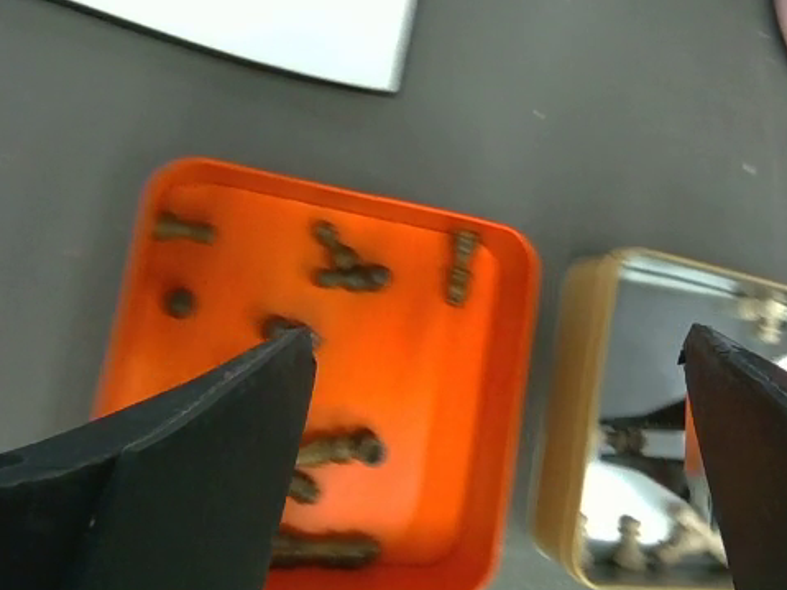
<question>how far sideways is the orange tray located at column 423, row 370 from the tool tip
(in millimetres)</question>
<answer>left by 40</answer>
<question>How far past the fingertips, in the pointing direction, is the orange tray in millimetres? Number only.</question>
<answer>102</answer>
